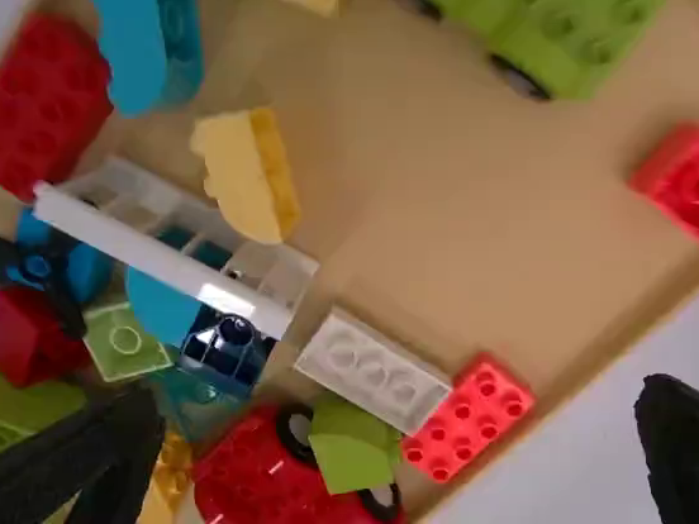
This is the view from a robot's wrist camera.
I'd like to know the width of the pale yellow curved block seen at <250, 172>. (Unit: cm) ~3.1 cm
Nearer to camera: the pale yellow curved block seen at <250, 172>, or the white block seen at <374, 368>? the pale yellow curved block
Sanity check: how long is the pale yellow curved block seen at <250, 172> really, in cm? ~4.7 cm
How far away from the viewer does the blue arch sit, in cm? ~15.6 cm
